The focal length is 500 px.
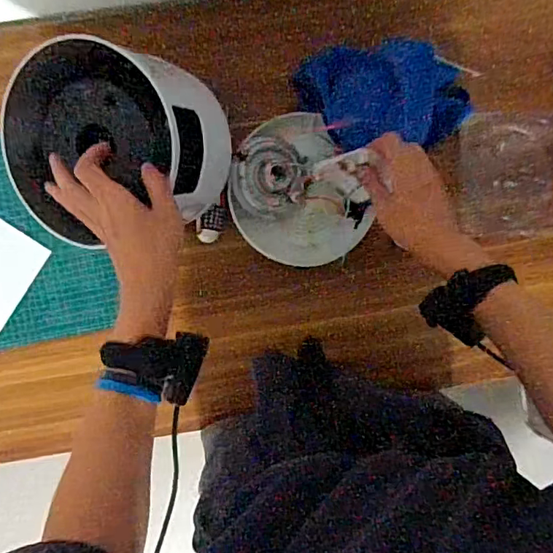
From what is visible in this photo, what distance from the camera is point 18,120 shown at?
1.761 feet

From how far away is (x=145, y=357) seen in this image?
0.454 m

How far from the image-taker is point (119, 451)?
428 millimetres

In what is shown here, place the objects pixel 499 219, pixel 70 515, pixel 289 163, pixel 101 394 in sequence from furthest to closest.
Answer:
pixel 499 219
pixel 289 163
pixel 101 394
pixel 70 515

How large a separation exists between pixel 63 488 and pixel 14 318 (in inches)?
15.54

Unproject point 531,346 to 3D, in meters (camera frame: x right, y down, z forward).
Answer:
(0.218, 0.060, 0.428)

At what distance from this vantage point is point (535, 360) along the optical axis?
1.396 ft

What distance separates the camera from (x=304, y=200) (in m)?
0.689

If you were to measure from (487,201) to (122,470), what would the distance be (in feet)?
2.018

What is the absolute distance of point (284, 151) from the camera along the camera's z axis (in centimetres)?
67.7

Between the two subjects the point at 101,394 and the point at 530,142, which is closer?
the point at 101,394

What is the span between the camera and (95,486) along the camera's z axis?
1.347ft

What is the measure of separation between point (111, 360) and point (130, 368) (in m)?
0.019

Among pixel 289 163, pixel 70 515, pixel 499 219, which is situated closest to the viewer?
pixel 70 515

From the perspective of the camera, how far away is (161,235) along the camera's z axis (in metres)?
0.472

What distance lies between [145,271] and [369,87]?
0.447 m

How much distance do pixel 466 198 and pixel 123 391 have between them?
1.817ft

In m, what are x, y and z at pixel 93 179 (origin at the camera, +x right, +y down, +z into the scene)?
(-0.171, -0.090, 0.470)

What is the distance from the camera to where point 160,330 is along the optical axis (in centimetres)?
46.5

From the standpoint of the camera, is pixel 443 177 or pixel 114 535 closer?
pixel 114 535

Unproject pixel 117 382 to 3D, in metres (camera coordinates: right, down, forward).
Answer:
(-0.140, 0.093, 0.437)

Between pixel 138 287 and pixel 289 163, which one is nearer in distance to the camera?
pixel 138 287

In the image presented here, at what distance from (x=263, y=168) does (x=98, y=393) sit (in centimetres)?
36.9
